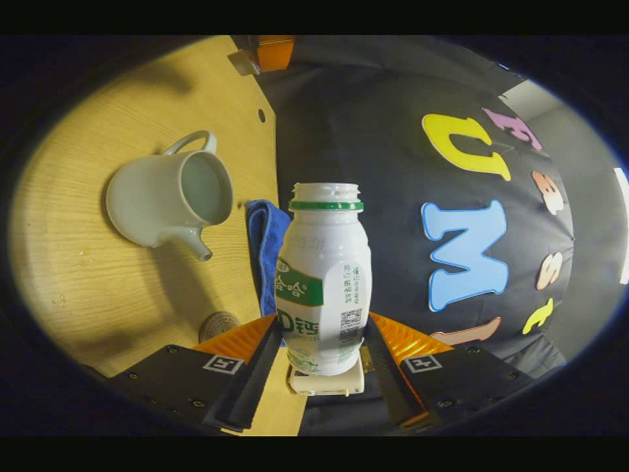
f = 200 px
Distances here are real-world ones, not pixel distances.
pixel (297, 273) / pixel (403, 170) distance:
0.489 m.
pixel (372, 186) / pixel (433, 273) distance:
0.309 m.
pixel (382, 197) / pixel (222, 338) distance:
0.483 m.
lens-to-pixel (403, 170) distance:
0.459 m.
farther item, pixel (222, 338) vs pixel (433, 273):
Pixel (433, 273).
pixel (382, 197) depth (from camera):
0.478 m.
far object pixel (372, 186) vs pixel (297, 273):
Pixel (372, 186).
